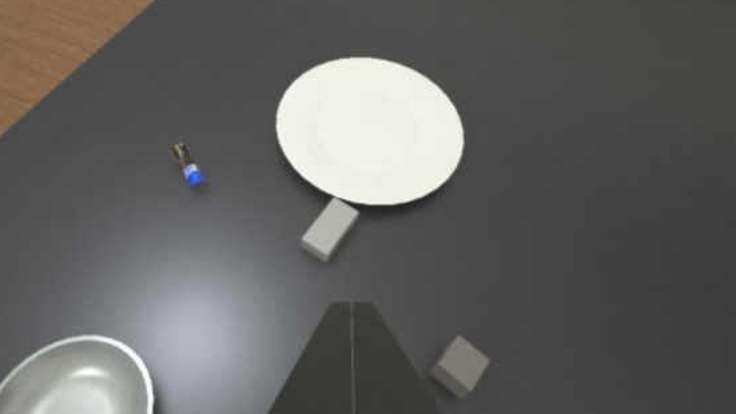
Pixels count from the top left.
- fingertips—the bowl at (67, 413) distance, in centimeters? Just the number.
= 29.9
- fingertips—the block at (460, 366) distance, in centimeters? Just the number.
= 24.5
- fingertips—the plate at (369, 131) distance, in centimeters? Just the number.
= 37.1
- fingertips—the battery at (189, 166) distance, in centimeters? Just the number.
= 34.0
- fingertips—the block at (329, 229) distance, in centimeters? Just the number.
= 27.6
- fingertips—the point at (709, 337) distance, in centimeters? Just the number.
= 43.1
